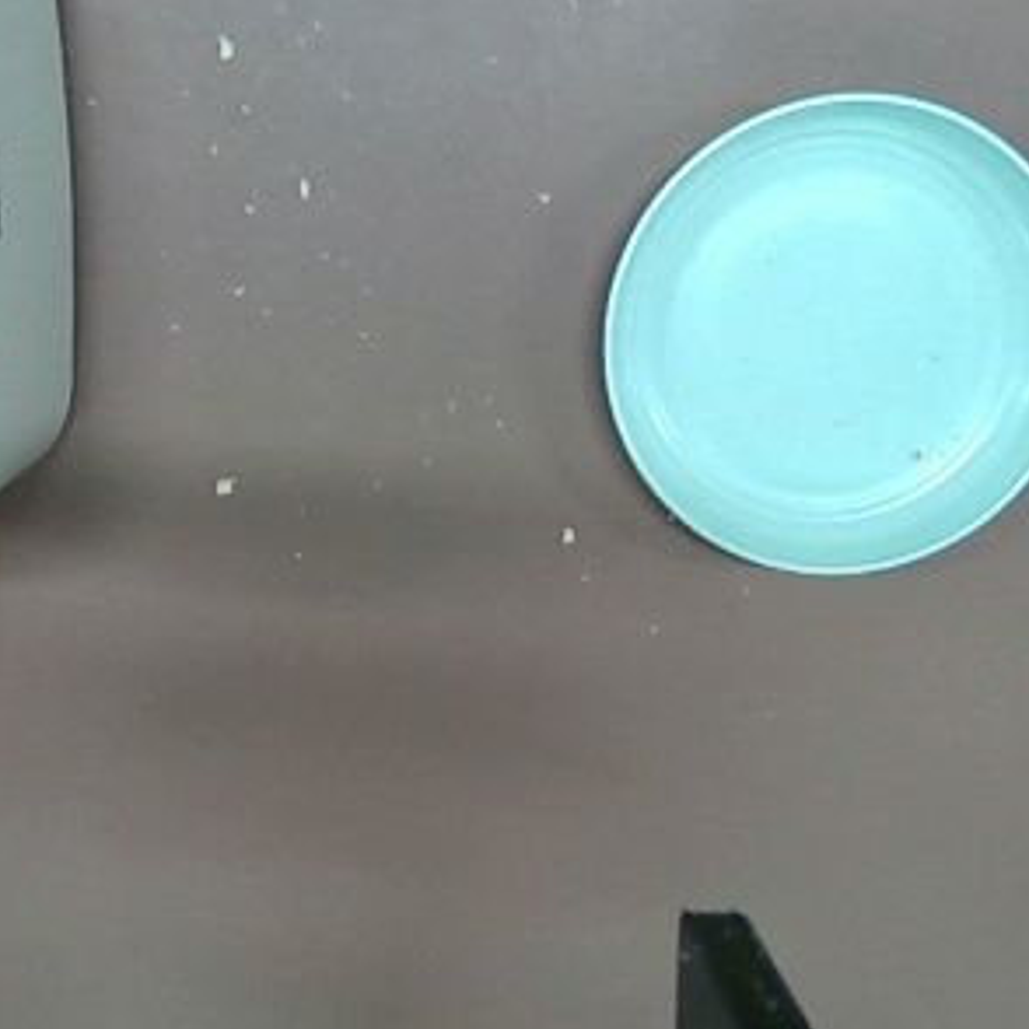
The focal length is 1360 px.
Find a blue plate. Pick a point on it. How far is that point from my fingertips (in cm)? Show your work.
Where the fingertips would meet: pixel (283, 940), depth ≈ 16.4 cm
Blue plate: pixel (852, 288), depth ≈ 56.5 cm
Forward = object depth − fingertip depth = 56.5 − 16.4 = 40.1 cm
Right of the fingertips ≈ 21.2 cm
Down from the fingertips ≈ -12.0 cm
Distance = √(forward² + right² + down²) = √(40.1² + 21.2² + (-12.0)²) = 46.9 cm
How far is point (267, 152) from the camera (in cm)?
56.4
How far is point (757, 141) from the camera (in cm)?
54.6
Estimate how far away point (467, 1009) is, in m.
0.636
